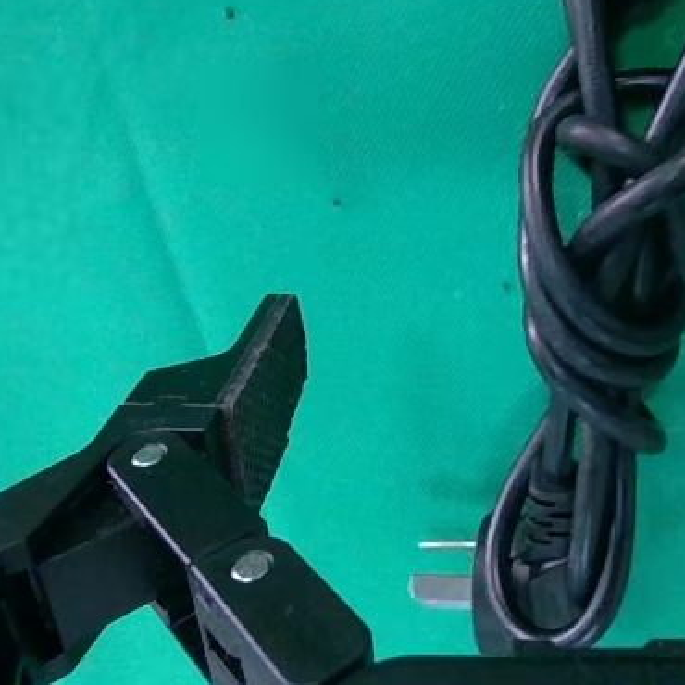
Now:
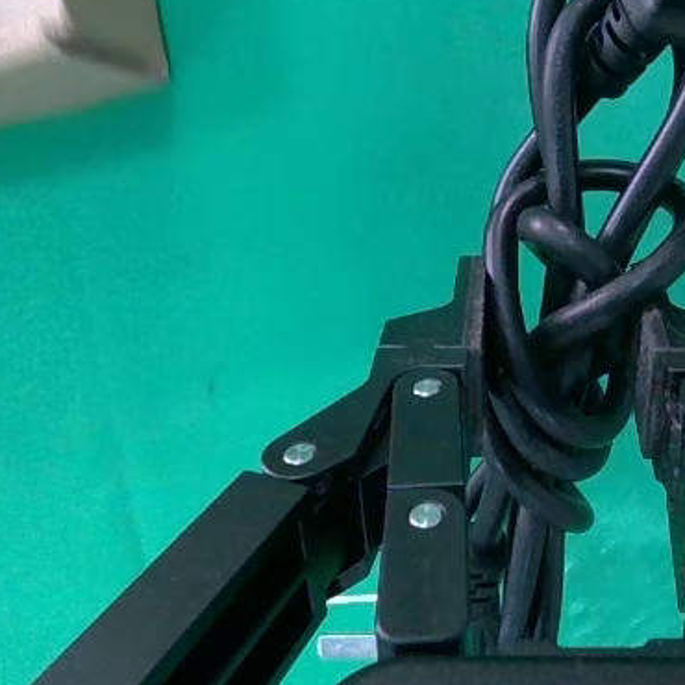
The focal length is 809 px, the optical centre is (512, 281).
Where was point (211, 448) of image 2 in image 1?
[214, 149]
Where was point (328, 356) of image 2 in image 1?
[361, 3]
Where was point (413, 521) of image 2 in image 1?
on the gripper
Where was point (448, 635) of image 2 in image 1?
on the gripper
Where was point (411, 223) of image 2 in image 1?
out of view
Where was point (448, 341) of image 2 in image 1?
on the gripper
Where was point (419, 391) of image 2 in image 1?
on the gripper
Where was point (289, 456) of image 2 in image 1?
on the gripper
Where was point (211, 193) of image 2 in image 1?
out of view
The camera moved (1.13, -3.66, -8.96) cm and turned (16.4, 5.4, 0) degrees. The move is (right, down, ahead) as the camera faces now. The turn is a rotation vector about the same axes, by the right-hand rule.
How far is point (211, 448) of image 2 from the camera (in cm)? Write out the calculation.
In image 1: (214, 149)
Lens distortion: small
With the camera's turn undone = (214, 149) rotated by (-16.4, -5.4, 0) degrees = (126, 382)
Disparity in x = 126 − 211 = -85 px
Pixels from centre = 126 − 512 = -386 px
Depth = (focal length × move right − pixels from centre × move ahead) / disparity = (809 × 1.13 − (-386) × (-8.96)) / (-85) = (914.17 − 3458.56) / (-85) = -2544.39 / (-85) = 29.9 cm
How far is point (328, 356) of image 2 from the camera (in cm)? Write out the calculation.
In image 1: (361, 3)
Lens distortion: small
With the camera's turn undone = (361, 3) rotated by (-16.4, -5.4, 0) degrees = (290, 242)
Disparity in y = 242 − 356 = -114 px
Pixels from centre = 242 − 281 = -39 px
Depth = (focal length × move down − pixels from centre × move ahead) / disparity = (809 × (-3.66) − (-39) × (-8.96)) / (-114) = (-2960.94 − 349.44) / (-114) = -3310.38 / (-114) = 29.0 cm
